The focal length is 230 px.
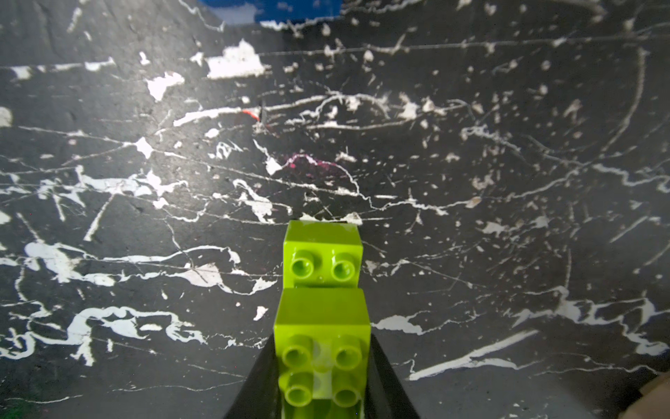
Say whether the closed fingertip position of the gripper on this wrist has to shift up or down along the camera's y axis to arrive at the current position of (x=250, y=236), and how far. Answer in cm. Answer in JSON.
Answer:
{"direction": "up", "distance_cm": 4.0}

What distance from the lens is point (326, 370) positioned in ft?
0.239

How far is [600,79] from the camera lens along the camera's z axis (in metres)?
0.089

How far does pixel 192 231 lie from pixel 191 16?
0.259 ft

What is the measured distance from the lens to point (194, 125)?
93mm

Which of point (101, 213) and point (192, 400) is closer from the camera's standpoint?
point (101, 213)

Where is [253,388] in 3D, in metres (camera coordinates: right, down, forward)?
(-0.019, 0.044, 0.063)

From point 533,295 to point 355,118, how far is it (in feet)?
0.438

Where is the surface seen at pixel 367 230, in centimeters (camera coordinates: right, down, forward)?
(2.0, 0.8, 11.2)

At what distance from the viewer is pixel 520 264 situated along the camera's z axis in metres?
0.121

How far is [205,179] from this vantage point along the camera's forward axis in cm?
10.2

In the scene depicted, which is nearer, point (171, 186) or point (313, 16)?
point (313, 16)

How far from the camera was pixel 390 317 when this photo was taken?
13.4 cm

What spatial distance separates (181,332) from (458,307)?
0.159 meters

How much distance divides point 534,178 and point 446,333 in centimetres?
9.1

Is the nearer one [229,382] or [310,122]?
[310,122]

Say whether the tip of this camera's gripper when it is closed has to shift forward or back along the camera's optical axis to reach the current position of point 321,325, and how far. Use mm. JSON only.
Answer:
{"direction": "back", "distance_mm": 25}

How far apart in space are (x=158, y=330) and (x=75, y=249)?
0.057 meters

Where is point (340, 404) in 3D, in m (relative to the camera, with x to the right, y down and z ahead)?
(0.005, 0.055, 0.073)

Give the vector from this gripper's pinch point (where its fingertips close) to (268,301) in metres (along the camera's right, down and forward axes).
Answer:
(-0.032, -0.006, 0.033)

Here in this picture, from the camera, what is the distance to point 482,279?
12.5 cm

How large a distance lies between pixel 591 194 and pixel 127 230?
0.707ft

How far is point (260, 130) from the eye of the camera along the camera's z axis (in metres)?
0.094

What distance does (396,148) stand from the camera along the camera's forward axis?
0.321 feet

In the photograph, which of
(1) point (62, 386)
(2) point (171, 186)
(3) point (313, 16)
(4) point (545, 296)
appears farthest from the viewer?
(1) point (62, 386)

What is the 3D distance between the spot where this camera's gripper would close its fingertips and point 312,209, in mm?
54

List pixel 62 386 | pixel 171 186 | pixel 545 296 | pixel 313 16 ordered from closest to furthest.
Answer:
pixel 313 16 → pixel 171 186 → pixel 545 296 → pixel 62 386
